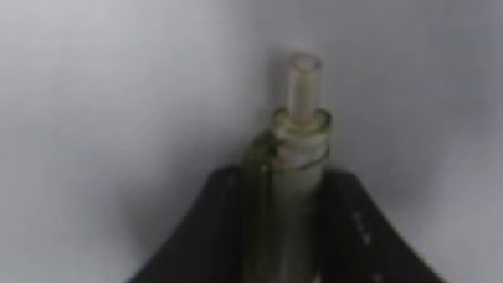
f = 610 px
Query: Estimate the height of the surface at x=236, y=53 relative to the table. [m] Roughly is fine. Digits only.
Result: 0.00
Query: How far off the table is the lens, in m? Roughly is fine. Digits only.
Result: 0.10
